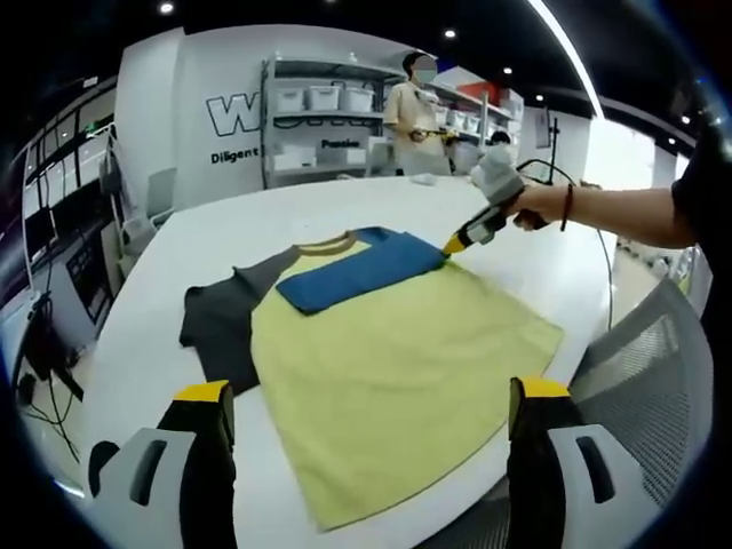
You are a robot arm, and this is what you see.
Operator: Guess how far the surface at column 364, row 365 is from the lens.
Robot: Somewhere near 23.6 cm.
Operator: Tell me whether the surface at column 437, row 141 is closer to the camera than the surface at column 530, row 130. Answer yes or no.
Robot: Yes.
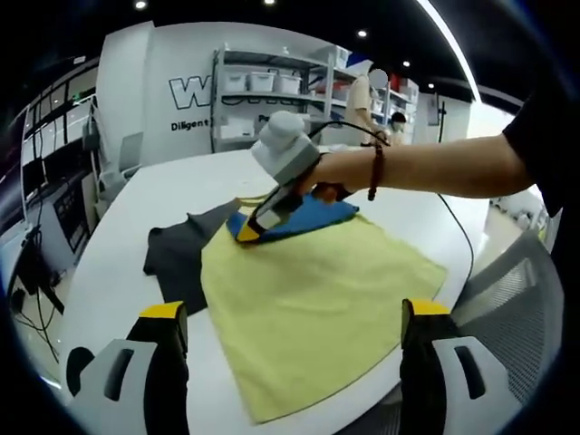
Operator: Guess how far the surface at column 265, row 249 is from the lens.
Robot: Somewhere near 30.8 cm.
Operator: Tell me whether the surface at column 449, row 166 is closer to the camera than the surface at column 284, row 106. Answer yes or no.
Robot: Yes.
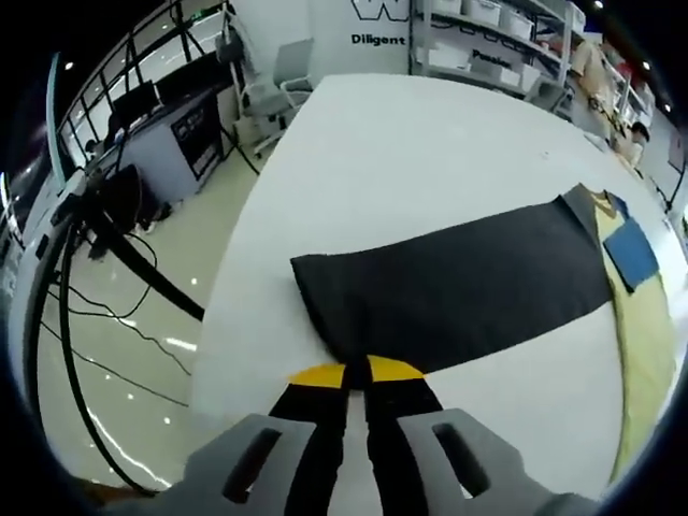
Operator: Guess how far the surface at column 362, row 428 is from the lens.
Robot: Somewhere near 10.3 cm.
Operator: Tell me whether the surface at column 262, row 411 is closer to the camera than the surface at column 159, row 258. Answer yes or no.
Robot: Yes.
